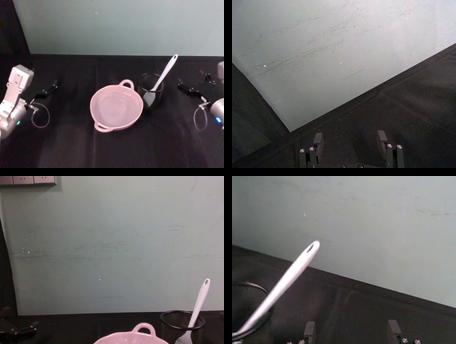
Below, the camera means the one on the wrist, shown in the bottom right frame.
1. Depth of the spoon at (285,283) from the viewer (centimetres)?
16.4 centimetres from the camera.
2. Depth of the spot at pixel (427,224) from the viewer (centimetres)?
62.7 centimetres from the camera.
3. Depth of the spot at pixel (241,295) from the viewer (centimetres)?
22.4 centimetres from the camera.
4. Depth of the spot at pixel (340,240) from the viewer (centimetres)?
73.9 centimetres from the camera.
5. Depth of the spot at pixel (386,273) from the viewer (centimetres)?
75.5 centimetres from the camera.
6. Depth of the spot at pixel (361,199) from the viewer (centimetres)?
64.5 centimetres from the camera.
